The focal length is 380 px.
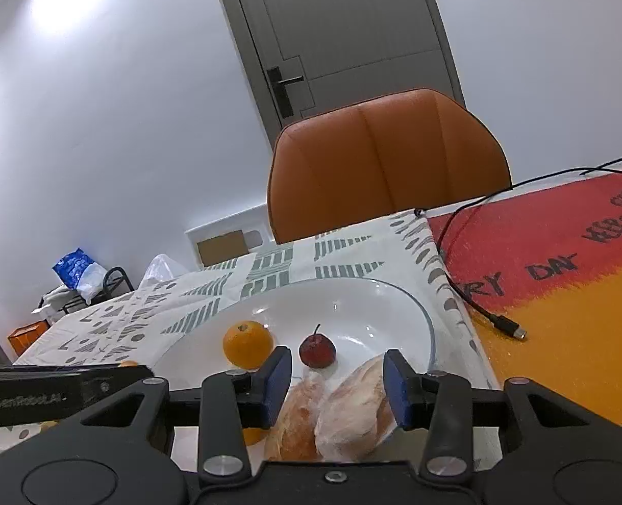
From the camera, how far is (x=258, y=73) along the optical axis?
1.542 meters

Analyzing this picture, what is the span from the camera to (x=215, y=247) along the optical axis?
1800mm

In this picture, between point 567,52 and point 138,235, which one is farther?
point 138,235

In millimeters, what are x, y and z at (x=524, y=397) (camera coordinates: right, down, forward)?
(49, 33, 74)

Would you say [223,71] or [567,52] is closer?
[567,52]

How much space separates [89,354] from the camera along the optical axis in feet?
1.381

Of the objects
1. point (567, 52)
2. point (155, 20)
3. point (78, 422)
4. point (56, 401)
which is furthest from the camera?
point (155, 20)

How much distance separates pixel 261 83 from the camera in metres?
1.557

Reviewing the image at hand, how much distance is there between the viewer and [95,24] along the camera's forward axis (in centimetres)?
145.0

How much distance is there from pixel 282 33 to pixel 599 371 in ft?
5.519

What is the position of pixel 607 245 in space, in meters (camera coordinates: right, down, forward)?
(0.279, -0.010, 0.280)

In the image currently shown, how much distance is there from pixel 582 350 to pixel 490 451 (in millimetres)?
115

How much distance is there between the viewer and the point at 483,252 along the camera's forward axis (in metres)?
0.353

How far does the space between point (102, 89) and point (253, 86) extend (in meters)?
0.802

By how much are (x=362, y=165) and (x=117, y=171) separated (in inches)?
58.61

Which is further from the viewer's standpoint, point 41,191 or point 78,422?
point 41,191

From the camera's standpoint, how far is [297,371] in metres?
0.268

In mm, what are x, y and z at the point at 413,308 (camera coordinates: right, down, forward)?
(65, 35, 234)

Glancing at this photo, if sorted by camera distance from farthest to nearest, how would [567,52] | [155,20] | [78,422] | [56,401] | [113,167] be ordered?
1. [113,167]
2. [155,20]
3. [567,52]
4. [56,401]
5. [78,422]

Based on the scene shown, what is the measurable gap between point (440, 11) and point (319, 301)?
5.283ft

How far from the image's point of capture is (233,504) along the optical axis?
0.047 metres

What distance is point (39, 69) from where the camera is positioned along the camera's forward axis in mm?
1527

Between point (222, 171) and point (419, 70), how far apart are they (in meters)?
0.998
